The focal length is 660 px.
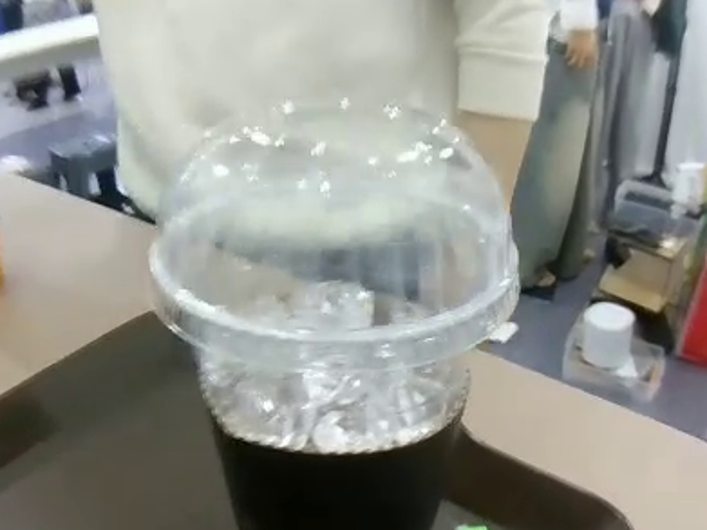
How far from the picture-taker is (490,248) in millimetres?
137

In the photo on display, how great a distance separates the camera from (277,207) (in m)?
0.133

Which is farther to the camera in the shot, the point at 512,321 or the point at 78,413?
the point at 512,321

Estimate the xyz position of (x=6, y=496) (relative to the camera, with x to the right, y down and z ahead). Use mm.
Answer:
(-167, 107, 269)

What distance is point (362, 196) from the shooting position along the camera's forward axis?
132 mm

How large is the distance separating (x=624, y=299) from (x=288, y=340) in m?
1.921

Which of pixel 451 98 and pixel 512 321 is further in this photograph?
pixel 512 321

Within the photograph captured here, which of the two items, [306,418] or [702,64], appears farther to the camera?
[702,64]

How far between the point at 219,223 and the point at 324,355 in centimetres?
3.5

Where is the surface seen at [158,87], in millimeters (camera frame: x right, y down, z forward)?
(-176, -166, 570)

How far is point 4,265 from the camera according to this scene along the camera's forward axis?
48.4cm

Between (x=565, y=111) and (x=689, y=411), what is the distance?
3.005 feet

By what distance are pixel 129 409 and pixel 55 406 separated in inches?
1.58

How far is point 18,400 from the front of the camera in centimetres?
29.7

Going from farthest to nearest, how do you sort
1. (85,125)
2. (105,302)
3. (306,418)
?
(85,125) → (105,302) → (306,418)

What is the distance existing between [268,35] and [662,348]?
1.730m

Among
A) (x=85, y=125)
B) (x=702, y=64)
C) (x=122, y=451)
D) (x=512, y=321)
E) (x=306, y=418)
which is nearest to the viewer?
(x=306, y=418)

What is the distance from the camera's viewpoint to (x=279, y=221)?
0.432ft

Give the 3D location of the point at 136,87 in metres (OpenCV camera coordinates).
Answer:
(-0.201, -0.170, 0.581)

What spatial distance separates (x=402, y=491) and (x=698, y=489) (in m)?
0.204

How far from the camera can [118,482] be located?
0.925 feet

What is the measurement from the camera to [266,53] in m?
0.531

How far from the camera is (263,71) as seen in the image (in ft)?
1.774
